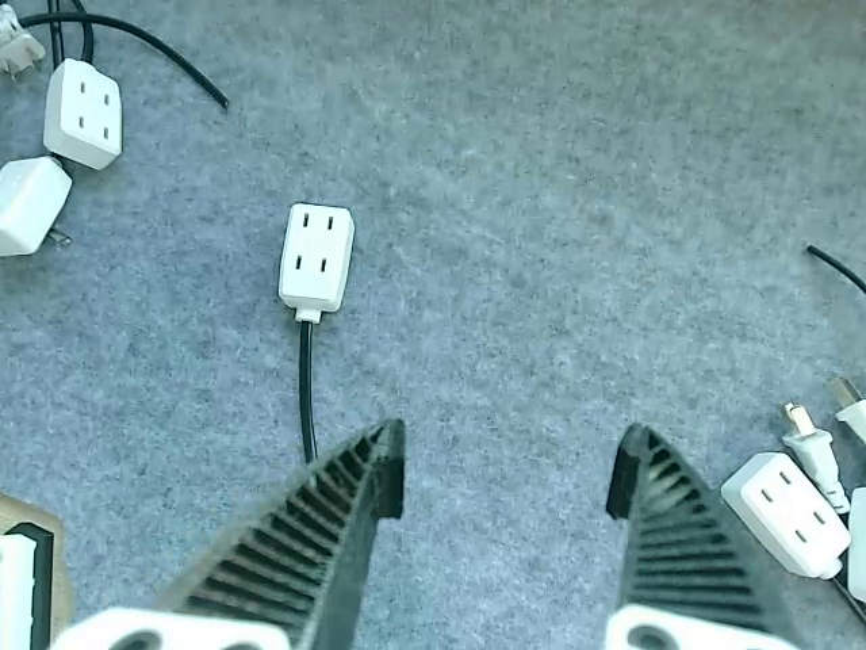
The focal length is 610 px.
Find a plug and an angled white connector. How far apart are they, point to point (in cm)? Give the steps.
Plug: at (83, 104), depth ≈ 29.8 cm
Angled white connector: at (320, 233), depth ≈ 29.1 cm
Offset across the image ≈ 13.3 cm
Depth offset = 29.8 - 29.1 = 0.7 cm
Straight-line distance = √(offset across the image² + depth offset²) = √(13.3² + 0.7²) = 13.3 cm
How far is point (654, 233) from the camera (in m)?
0.32
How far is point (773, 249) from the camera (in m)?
0.32
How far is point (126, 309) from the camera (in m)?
0.30
